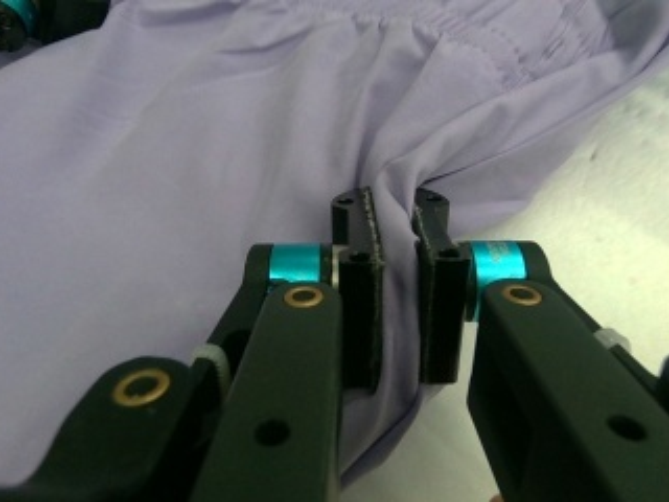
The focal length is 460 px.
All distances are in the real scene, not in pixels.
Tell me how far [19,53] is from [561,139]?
167 millimetres

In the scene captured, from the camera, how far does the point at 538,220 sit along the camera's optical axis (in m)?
0.11

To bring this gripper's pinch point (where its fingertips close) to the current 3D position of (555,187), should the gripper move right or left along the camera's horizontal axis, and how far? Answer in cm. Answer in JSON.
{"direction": "right", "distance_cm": 4.6}

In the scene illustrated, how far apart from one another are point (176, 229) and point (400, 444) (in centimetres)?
7.2

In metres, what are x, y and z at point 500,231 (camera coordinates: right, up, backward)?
(0.041, 0.005, -0.110)

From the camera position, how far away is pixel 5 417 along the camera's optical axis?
95 mm

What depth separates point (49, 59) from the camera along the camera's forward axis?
0.458 ft

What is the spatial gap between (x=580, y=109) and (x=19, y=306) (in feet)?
0.49

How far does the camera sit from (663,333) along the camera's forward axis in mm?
102

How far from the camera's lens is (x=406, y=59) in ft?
0.42

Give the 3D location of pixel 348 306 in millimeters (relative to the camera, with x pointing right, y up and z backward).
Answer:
(3, -10, -85)

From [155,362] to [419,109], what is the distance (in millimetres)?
88

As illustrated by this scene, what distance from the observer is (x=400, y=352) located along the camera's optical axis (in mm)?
88

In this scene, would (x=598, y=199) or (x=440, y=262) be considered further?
(x=598, y=199)

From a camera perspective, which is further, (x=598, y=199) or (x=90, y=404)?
(x=598, y=199)

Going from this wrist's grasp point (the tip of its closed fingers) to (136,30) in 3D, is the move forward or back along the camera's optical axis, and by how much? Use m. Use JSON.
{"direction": "forward", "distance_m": 0.038}

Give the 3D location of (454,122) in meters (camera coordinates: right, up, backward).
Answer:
(0.029, 0.031, -0.109)

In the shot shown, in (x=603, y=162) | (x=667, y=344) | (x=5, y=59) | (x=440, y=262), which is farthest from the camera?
(x=5, y=59)

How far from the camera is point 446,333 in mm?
84

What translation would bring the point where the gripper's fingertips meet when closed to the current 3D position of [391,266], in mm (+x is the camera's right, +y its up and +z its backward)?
(-1, 3, 21)

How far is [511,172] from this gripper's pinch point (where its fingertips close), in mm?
41

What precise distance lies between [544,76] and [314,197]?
0.07 meters

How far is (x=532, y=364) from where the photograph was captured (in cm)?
5.8

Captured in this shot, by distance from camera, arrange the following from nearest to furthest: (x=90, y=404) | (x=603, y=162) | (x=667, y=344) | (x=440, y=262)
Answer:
(x=90, y=404) → (x=440, y=262) → (x=667, y=344) → (x=603, y=162)

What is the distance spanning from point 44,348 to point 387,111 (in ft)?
0.33

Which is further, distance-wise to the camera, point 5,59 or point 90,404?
point 5,59

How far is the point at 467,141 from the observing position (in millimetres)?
109
